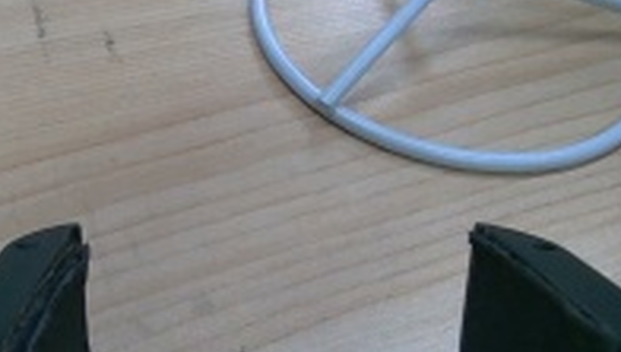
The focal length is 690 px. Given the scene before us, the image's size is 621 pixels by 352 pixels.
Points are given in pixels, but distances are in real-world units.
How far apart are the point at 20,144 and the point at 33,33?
0.049 m

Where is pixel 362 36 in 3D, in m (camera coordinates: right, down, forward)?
(0.016, -0.046, 0.238)

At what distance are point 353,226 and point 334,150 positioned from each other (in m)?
0.027

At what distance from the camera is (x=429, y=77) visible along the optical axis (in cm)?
22.9

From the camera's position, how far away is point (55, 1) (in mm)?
233

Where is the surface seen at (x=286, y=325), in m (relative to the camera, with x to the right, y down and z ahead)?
(-0.006, 0.037, 0.167)

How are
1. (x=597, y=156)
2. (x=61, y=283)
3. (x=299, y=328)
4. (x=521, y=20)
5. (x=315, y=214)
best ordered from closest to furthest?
(x=61, y=283), (x=299, y=328), (x=315, y=214), (x=597, y=156), (x=521, y=20)

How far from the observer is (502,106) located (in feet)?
0.737

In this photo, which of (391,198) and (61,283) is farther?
(391,198)

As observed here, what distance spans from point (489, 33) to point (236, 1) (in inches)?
3.38

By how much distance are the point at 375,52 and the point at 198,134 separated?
5.7cm

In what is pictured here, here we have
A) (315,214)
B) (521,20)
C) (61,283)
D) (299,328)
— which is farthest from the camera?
(521,20)

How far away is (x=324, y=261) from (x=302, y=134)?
0.044 metres

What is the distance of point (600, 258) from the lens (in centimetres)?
19.3

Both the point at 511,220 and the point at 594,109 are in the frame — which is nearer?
the point at 511,220

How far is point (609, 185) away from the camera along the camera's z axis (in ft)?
0.688

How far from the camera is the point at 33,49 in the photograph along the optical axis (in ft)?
0.711

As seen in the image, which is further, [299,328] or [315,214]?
[315,214]

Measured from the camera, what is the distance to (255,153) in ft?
0.657

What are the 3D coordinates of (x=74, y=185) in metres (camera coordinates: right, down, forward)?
(-0.066, 0.002, 0.185)

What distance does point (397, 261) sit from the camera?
0.184 m

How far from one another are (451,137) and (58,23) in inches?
5.19

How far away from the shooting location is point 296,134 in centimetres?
20.7
